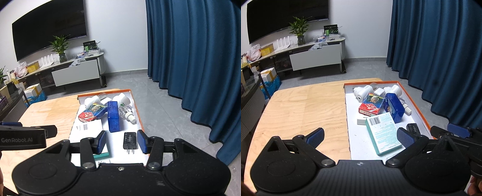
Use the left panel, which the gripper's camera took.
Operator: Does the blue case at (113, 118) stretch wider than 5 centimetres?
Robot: No.
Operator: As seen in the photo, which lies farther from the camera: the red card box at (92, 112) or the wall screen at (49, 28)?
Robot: wall screen
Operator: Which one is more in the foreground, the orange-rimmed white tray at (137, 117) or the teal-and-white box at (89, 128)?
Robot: teal-and-white box
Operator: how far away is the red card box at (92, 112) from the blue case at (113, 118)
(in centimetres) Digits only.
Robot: 8.6
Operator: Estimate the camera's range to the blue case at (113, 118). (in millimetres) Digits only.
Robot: 331
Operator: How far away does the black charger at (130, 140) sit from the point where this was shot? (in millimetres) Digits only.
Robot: 310
